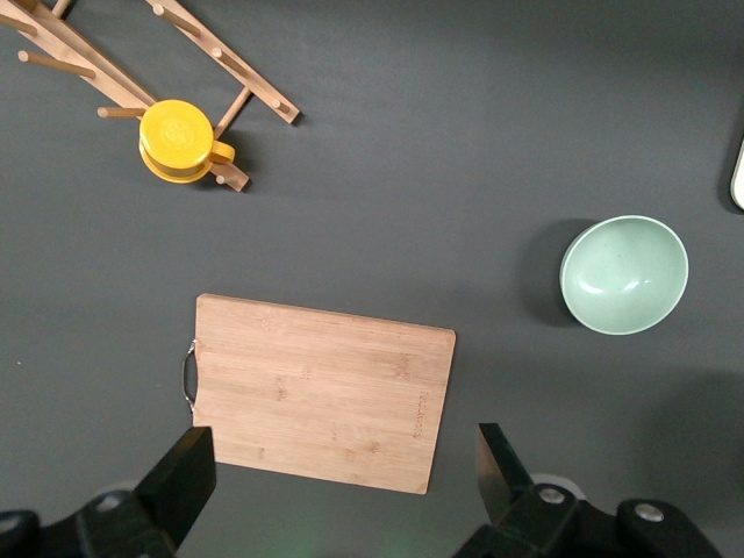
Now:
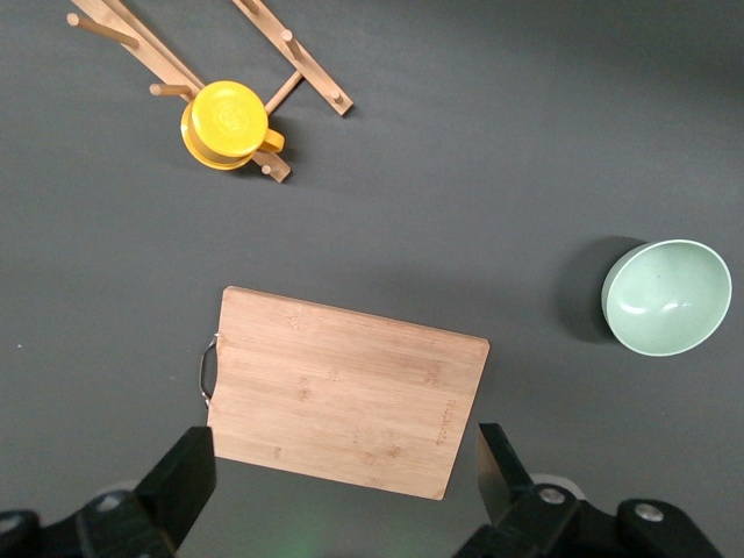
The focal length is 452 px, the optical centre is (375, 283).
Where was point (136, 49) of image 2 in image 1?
[93, 79]
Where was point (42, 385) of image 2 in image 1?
[40, 399]
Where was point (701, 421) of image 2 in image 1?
[682, 400]
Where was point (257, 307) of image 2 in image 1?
[229, 312]
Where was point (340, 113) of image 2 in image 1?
[288, 122]
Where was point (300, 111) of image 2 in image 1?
[253, 123]
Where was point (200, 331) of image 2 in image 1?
[179, 339]
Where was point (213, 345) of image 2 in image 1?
[192, 351]
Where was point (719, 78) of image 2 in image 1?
[653, 55]
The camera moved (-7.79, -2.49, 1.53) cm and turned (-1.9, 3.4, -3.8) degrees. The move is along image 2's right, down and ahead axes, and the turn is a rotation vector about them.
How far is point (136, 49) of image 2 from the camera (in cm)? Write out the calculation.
Same point in image 1: (93, 79)
Lens distortion: small
Without the rotation = (93, 79) rotated by (1.9, -3.4, 3.8) degrees = (65, 32)
Disparity in x = 65 - 136 = -71 px
Pixels from centre = 65 - 375 = -310 px
Depth = (focal length × move right - pixels from centre × move ahead) / disparity = (452 × (-7.79) - (-310) × 1.53) / (-71) = (-3521.08 - (-474.3)) / (-71) = -3046.78 / (-71) = 42.9 cm
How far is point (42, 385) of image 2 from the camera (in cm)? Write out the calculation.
Same point in image 1: (40, 399)
Lens distortion: small
Without the rotation = (40, 399) rotated by (1.9, -3.4, 3.8) degrees = (-8, 364)
Disparity in x = -8 - 42 = -50 px
Pixels from centre = -8 - 375 = -383 px
Depth = (focal length × move right - pixels from centre × move ahead) / disparity = (452 × (-7.79) - (-383) × 1.53) / (-50) = (-3521.08 - (-585.99)) / (-50) = -2935.09 / (-50) = 58.7 cm
